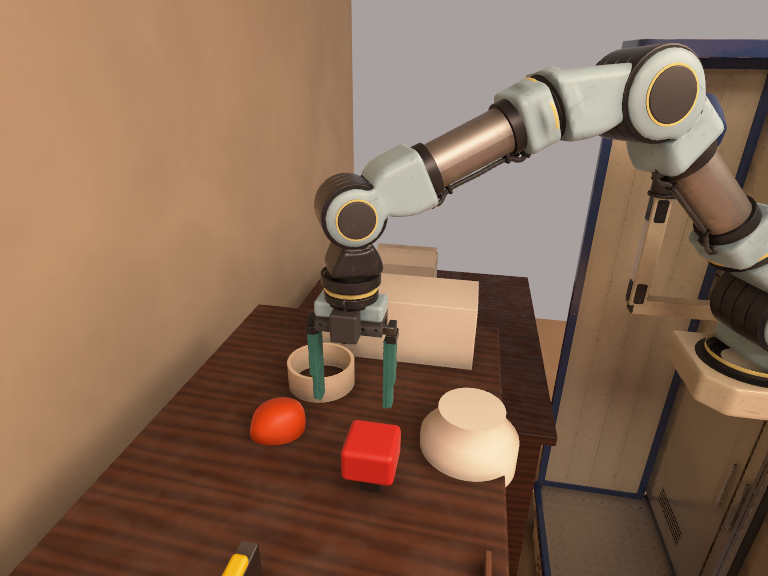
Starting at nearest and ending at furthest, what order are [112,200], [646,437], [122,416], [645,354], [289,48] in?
[112,200] → [122,416] → [645,354] → [646,437] → [289,48]

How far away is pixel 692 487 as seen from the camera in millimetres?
1254

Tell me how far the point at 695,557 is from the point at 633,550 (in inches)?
8.70

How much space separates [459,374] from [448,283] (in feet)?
0.605

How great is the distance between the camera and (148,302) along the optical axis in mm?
1075

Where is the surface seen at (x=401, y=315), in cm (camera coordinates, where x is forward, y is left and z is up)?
(93.1, -3.3, -5.2)

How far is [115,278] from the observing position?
0.968m

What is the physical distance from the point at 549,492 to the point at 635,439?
0.320m

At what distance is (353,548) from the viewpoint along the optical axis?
604 mm

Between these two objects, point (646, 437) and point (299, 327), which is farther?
point (646, 437)

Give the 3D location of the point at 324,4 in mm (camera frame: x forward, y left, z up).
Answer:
(2035, 245, 1166)

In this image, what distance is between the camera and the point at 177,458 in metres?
0.736

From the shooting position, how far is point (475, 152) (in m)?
0.521

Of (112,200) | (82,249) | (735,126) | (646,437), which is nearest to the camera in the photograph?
(82,249)

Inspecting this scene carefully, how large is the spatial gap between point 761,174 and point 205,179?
128.6 centimetres

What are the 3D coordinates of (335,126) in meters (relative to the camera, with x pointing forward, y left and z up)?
(2.343, 0.230, 0.764)

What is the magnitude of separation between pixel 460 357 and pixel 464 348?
0.022m

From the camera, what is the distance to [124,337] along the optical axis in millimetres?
1009

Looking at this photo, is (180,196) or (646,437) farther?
(646,437)

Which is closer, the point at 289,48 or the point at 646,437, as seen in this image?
the point at 646,437

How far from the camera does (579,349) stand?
1.394 m

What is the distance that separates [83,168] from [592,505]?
1.624 metres

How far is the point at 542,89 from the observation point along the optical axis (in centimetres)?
50.7
